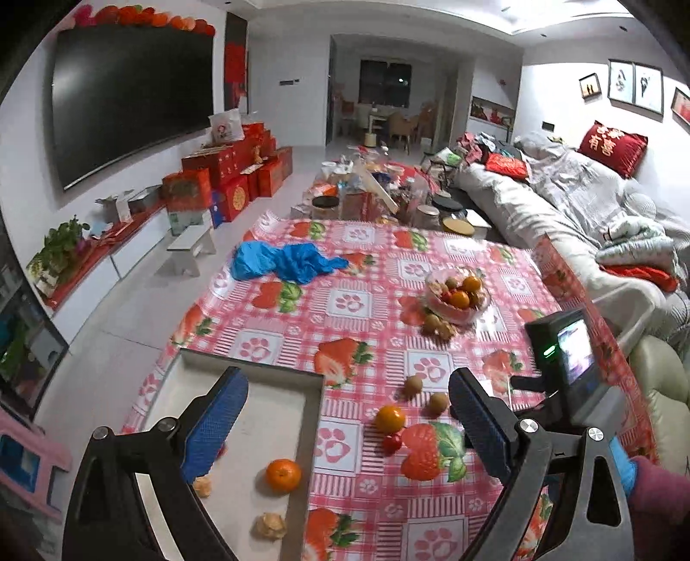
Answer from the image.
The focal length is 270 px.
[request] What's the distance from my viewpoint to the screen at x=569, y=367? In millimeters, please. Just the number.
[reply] 147
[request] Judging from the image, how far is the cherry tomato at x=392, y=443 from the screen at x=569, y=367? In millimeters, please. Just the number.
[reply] 202
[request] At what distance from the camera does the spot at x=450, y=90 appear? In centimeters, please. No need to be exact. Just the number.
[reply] 380
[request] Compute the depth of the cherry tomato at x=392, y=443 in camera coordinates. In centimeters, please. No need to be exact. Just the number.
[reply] 26
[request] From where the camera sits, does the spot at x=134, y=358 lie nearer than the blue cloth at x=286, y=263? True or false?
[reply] false
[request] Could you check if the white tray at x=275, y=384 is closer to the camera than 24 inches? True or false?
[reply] true
